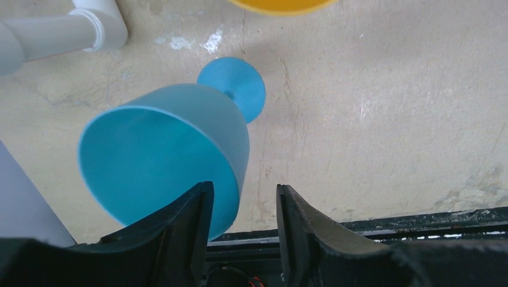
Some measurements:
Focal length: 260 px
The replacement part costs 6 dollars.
**Question:** lateral offset of the blue cup seen at <162, 155> from the end effector's fingertips. (Unit: cm) Answer in a sentence.
**Answer:** That's 5.7 cm to the left.

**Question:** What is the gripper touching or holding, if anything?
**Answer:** Possibly the rim of a blue cup

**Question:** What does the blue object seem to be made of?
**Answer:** It seems to be made of plastic.

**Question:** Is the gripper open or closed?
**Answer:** The gripper is open.

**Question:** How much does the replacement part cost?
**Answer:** 6 dollars

